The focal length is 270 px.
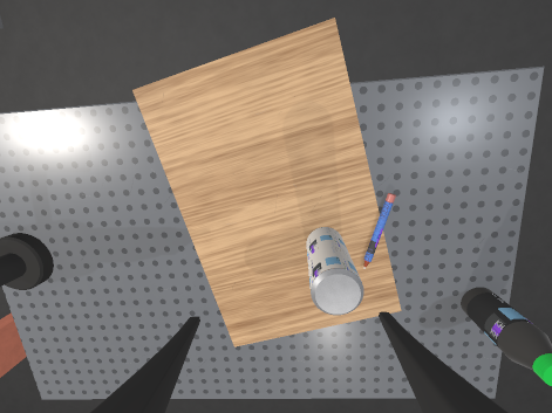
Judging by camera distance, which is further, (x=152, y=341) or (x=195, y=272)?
(x=152, y=341)

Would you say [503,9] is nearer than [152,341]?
No

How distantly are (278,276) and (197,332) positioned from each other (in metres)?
0.174

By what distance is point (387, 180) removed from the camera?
0.366m

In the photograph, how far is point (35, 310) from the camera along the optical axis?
0.465m

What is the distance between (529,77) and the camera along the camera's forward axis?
1.054 feet

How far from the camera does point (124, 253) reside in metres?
0.425

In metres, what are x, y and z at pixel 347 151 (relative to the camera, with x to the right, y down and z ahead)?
(0.097, -0.075, 0.359)

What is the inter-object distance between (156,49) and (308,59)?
1.103 meters

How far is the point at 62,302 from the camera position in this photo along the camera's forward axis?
0.457m

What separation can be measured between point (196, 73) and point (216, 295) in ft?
1.070

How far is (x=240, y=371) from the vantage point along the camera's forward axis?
0.466 m

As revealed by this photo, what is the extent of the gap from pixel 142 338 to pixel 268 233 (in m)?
0.293

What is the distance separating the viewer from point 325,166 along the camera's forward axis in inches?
14.44

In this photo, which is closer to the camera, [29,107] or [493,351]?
[493,351]

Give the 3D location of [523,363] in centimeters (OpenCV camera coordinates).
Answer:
(28.3, 17.9, 30.2)

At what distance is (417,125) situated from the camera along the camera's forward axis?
34.5 cm
